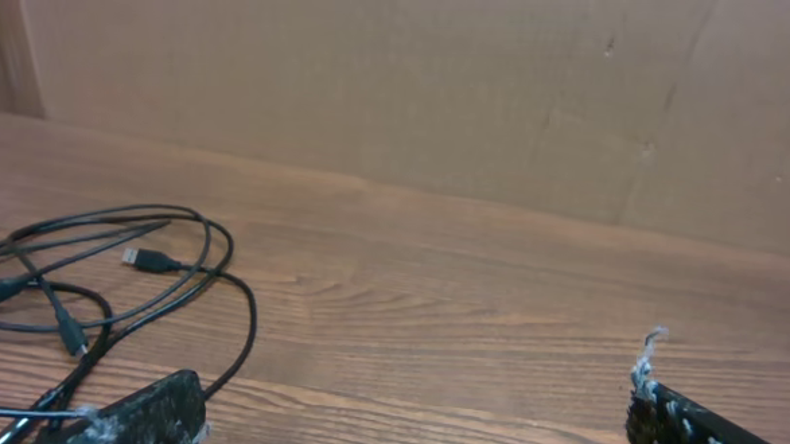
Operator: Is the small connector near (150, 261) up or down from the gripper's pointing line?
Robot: Shift down.
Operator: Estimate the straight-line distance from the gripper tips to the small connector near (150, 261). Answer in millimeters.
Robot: About 353 mm straight-line.
